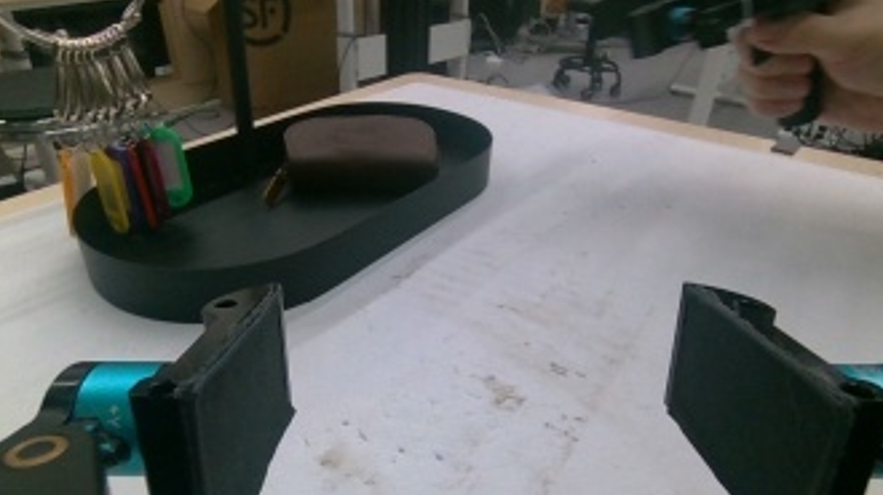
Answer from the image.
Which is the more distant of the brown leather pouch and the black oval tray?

brown leather pouch

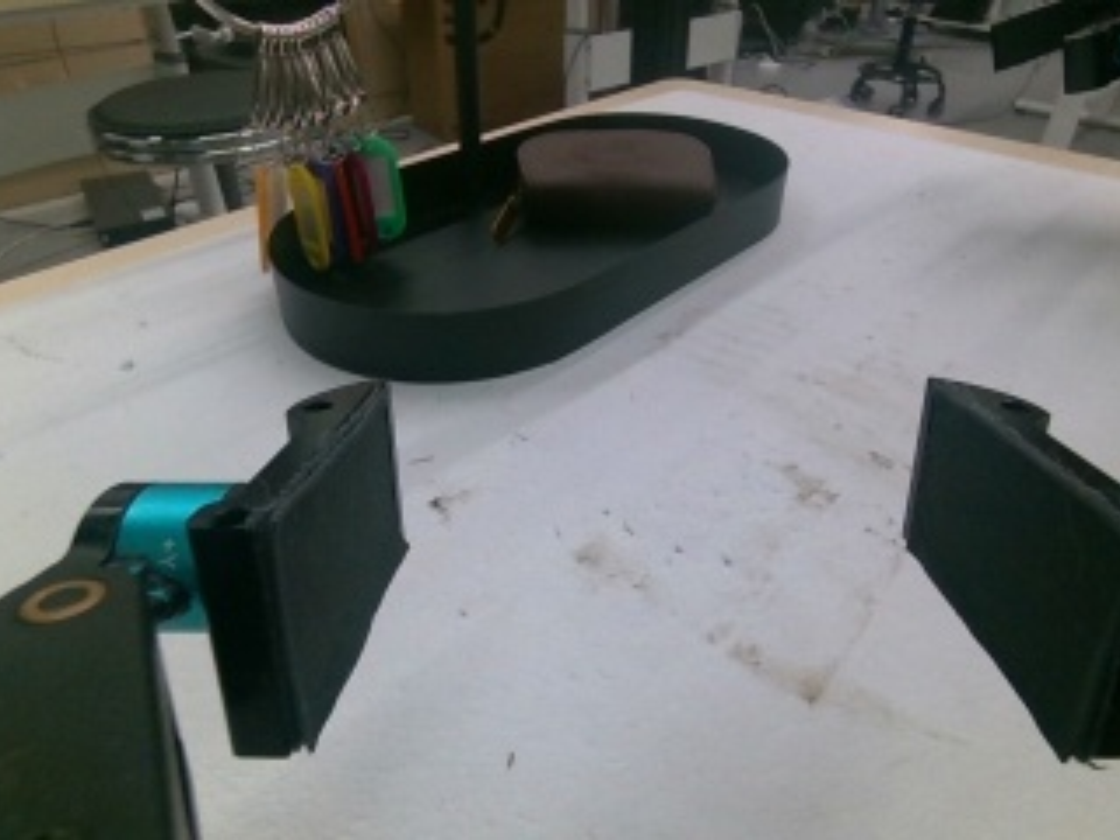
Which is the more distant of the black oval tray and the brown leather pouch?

brown leather pouch

